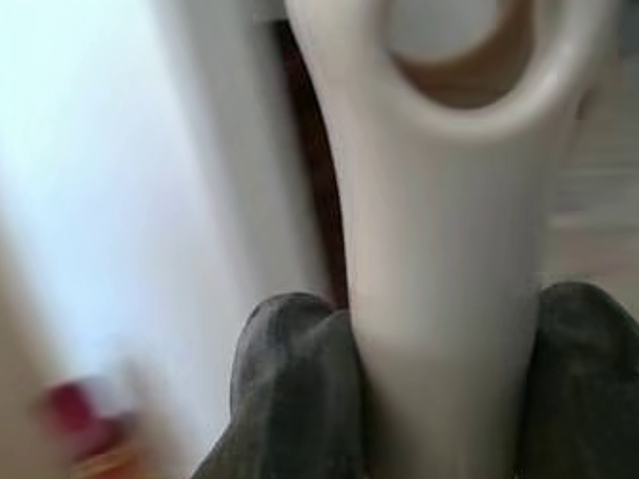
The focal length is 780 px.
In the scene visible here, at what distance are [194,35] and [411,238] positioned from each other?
810 mm

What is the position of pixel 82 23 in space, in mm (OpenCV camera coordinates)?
(-238, -217, 831)

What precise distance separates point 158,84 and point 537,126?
2.588ft

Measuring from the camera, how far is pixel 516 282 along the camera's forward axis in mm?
75

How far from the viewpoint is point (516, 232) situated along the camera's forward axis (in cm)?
7.2

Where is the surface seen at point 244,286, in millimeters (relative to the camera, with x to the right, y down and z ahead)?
(-83, 53, 880)

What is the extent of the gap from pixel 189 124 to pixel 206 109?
2.9cm

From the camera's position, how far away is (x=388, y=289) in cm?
7.6

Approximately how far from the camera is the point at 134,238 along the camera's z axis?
2.976 feet

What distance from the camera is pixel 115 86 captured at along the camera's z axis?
0.840 metres

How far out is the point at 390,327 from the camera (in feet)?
0.256

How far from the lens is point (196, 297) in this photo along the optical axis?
905 millimetres

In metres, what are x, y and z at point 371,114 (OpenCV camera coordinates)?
(0.004, -0.010, 0.067)

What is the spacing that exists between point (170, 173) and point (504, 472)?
0.789 meters

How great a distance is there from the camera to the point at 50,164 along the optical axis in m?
0.911

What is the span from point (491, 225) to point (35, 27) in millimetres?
865

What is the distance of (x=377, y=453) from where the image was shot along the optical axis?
0.087 meters

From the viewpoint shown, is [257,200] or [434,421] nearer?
[434,421]
